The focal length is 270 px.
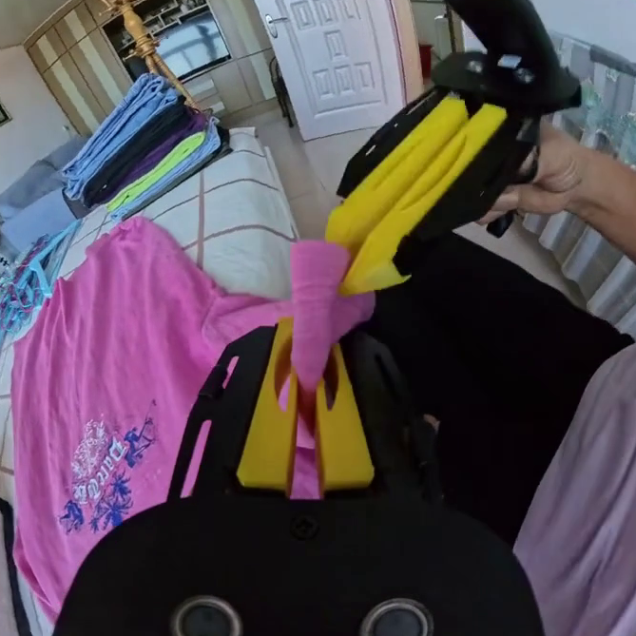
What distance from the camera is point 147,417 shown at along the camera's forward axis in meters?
0.30

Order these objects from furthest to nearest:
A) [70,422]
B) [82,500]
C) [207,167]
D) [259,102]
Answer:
[259,102]
[207,167]
[70,422]
[82,500]

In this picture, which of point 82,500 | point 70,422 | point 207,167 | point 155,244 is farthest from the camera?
point 207,167

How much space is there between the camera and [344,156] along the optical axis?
1980 millimetres

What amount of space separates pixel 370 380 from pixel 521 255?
149.2 cm

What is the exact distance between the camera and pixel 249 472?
0.06m

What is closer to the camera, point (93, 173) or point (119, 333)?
point (119, 333)

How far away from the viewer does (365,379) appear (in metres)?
0.09

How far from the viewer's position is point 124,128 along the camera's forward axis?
1.711 feet

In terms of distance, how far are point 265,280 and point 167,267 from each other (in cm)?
21.1

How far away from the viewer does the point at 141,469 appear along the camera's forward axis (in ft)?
0.84

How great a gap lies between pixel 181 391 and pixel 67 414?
28.8 centimetres

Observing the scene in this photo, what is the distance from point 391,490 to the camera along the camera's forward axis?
58 millimetres

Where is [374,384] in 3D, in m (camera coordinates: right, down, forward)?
(0.019, 0.023, 0.089)

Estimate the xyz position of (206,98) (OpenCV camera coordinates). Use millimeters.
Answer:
(-1465, -3075, 2749)

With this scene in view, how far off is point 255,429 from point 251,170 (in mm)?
754

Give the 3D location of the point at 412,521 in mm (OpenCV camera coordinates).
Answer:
(22, 44, 47)

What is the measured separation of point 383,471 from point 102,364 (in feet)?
1.64

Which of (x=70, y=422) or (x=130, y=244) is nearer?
(x=70, y=422)

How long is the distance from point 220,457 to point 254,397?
0.02 meters

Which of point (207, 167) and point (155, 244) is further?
point (207, 167)

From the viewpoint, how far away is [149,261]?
19.42 inches

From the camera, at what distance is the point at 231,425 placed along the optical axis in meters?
0.07
